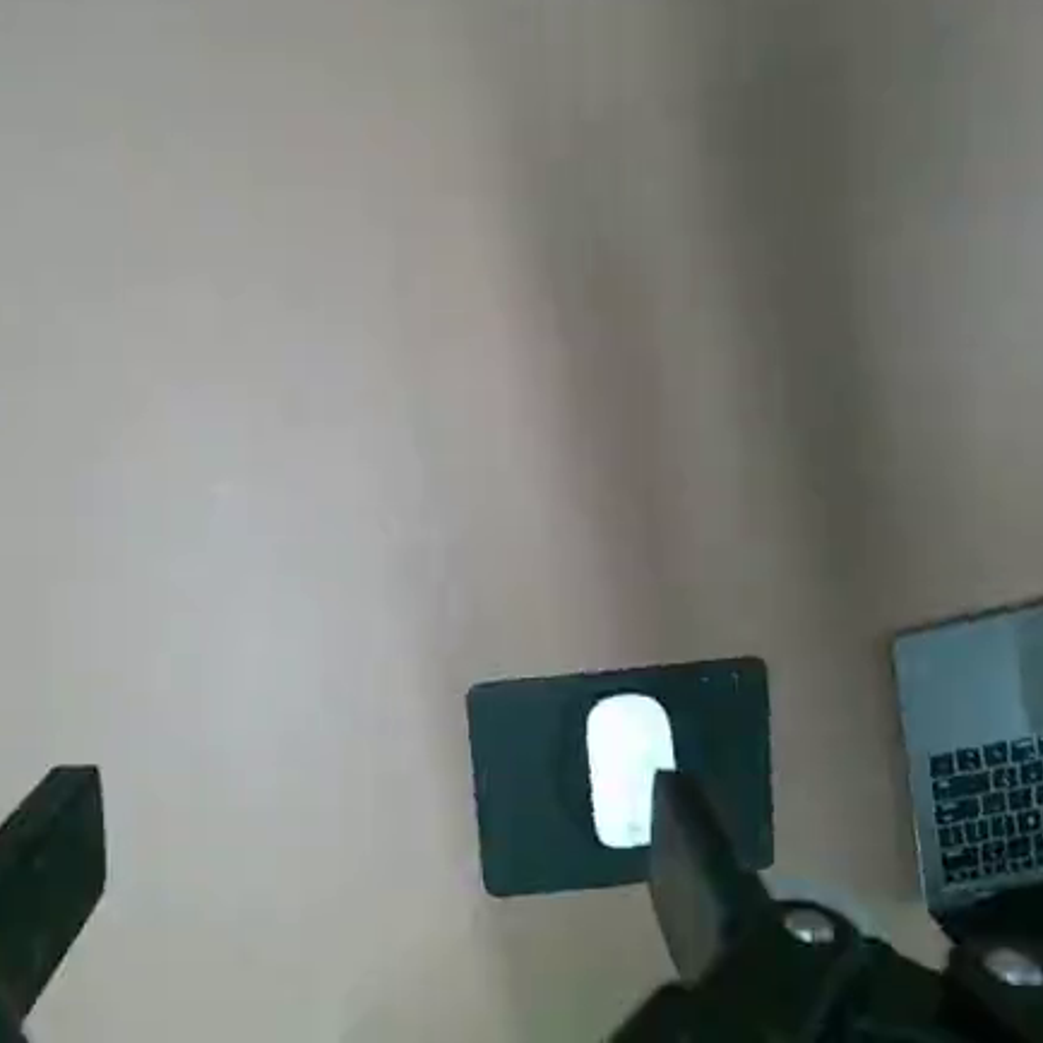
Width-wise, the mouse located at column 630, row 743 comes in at 5.8 centimetres.
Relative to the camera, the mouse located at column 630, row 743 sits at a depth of 64.0 centimetres.
